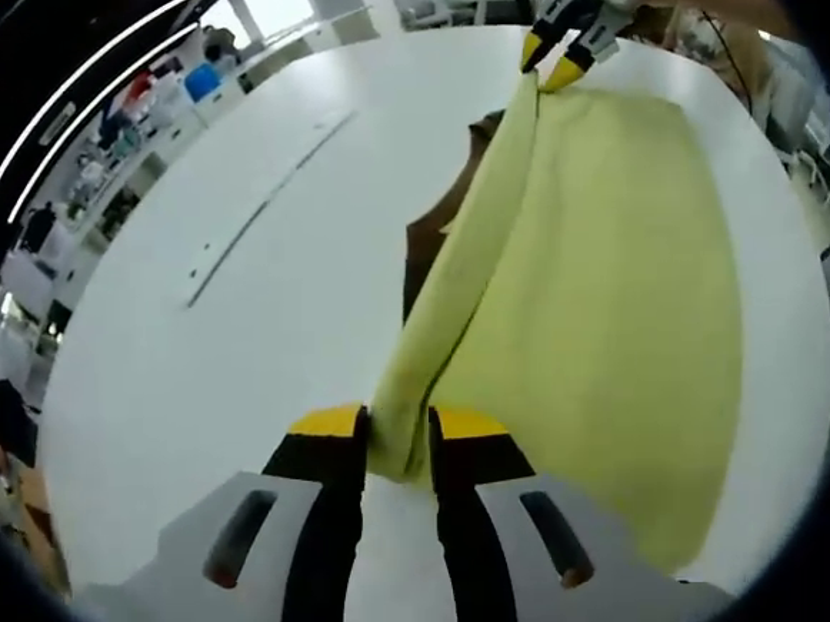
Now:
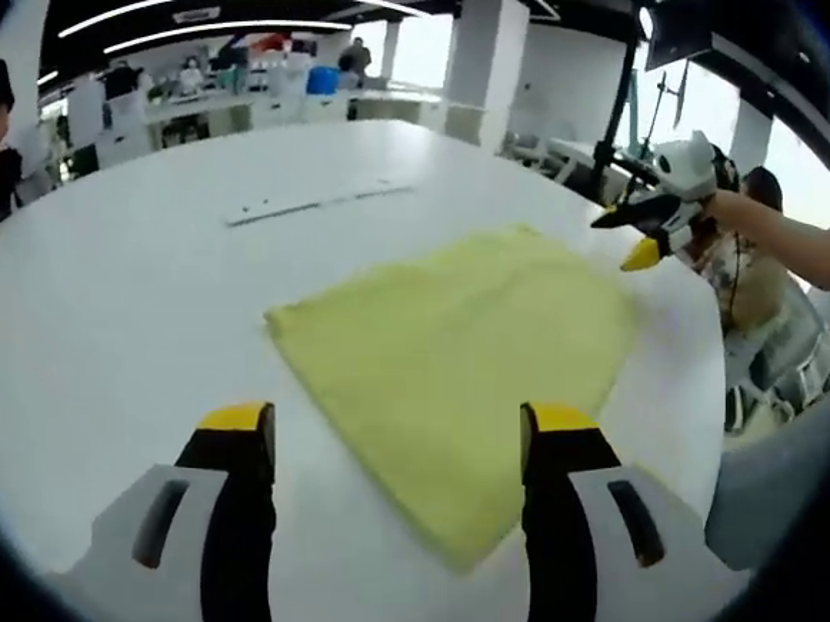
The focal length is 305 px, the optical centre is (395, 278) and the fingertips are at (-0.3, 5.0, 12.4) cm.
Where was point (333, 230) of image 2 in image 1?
[295, 218]
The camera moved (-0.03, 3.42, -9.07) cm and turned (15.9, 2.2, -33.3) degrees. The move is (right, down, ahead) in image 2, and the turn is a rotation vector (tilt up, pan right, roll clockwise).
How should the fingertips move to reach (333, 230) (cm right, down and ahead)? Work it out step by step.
Match in image 1: (295, 218)
Lens distortion: too large to triangulate
Depth ≈ 34.0 cm
Right of the camera ≈ -7.1 cm
Down from the camera ≈ -5.5 cm
Offset = (right, down, depth) − fingertips = (-7.1, -5.5, 34.0) − (-0.3, 5.0, 12.4) = (-6.8, -10.5, 21.6) cm
Between the fingers? no
